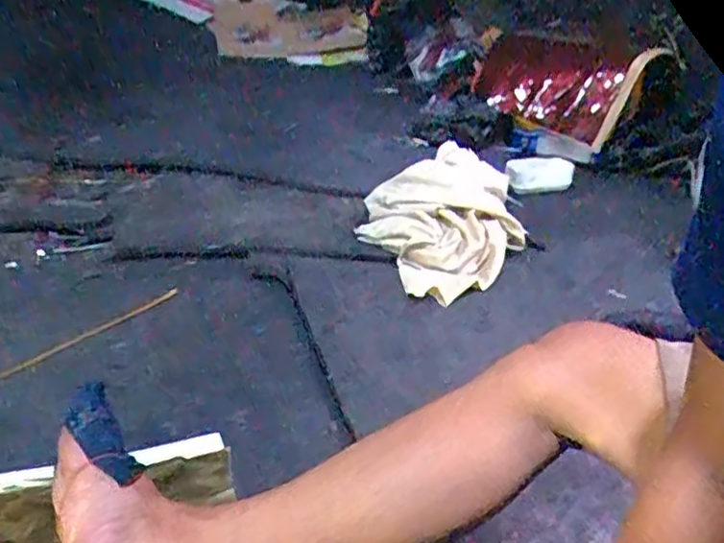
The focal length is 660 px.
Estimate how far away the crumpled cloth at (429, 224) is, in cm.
103.0
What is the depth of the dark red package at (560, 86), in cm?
137.7
